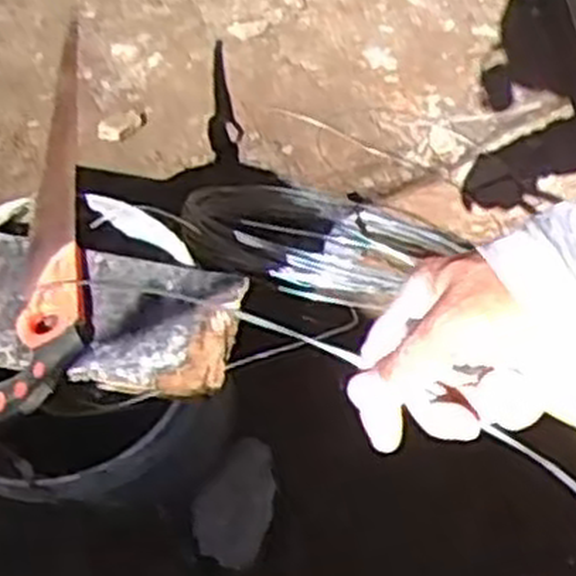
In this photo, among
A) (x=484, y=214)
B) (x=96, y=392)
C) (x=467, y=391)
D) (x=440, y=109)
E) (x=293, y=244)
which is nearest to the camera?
(x=467, y=391)

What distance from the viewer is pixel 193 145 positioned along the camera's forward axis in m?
1.670

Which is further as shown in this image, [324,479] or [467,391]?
[324,479]

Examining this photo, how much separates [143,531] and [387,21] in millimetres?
1059

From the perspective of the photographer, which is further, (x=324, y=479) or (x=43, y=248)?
(x=324, y=479)

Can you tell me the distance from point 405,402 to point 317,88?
1331 millimetres

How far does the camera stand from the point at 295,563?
1231 millimetres

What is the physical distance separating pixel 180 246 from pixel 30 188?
0.722 metres

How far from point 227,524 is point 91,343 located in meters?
0.401

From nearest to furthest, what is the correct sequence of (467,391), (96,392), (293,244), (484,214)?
(467,391) → (96,392) → (293,244) → (484,214)

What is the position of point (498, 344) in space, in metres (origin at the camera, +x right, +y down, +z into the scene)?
(0.098, 0.026, 0.452)

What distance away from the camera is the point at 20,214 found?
3.465 feet

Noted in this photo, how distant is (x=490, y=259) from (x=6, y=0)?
1.690 metres

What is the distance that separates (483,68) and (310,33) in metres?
0.328

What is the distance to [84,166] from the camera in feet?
5.415

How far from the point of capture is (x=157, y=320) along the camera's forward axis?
0.962m

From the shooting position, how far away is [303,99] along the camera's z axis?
1714 mm

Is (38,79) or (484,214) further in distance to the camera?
(38,79)

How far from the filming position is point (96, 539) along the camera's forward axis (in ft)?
4.064

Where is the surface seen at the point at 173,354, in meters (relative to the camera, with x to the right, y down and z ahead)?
(-0.109, 0.064, 0.945)

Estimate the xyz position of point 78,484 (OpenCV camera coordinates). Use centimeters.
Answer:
(-19.9, 18.8, 95.0)

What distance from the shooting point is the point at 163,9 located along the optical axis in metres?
1.903

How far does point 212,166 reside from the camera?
5.473 feet
